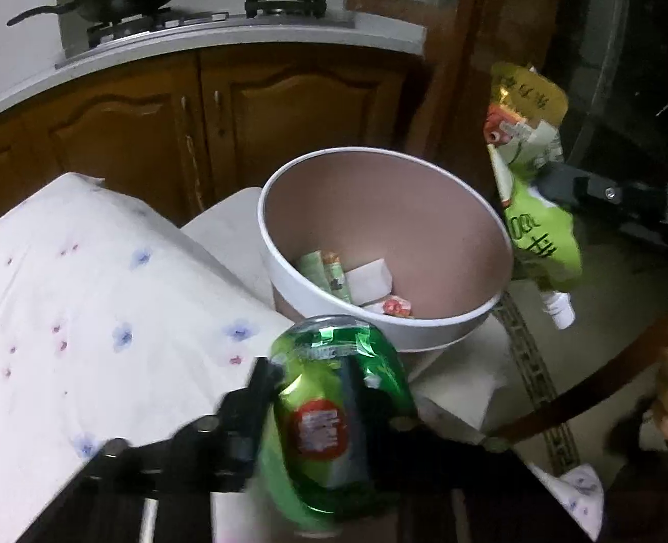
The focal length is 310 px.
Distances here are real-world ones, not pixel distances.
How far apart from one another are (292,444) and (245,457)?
0.026m

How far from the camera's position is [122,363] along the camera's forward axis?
146mm

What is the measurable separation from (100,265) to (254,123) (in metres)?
0.543

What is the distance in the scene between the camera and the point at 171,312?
17.4 centimetres

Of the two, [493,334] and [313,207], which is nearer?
[313,207]

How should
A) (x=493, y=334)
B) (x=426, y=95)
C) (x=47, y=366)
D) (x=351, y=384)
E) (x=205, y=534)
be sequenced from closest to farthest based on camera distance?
(x=205, y=534), (x=351, y=384), (x=47, y=366), (x=493, y=334), (x=426, y=95)

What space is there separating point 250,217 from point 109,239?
36.6 cm

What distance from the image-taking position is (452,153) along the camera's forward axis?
26.26 inches

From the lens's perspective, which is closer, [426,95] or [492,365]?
[492,365]

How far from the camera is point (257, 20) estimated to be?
52.3 centimetres

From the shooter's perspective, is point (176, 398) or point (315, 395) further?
point (176, 398)

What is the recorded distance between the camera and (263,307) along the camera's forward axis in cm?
19.2

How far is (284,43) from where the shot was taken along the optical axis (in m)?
0.503

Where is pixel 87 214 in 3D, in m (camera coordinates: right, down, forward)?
(-0.220, -0.056, 0.217)

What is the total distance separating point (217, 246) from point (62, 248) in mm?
314

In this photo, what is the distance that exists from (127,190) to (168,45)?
0.373 metres

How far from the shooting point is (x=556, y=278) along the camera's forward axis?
0.124m

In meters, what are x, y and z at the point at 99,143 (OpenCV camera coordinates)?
(-0.512, -0.299, 0.514)

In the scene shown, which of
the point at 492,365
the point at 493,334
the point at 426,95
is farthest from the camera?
the point at 426,95

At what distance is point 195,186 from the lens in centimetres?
68.8

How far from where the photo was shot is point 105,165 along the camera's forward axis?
0.560 meters

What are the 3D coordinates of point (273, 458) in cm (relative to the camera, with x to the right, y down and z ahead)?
(-2.0, 6.5, 9.4)

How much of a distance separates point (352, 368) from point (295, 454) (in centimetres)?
3.6
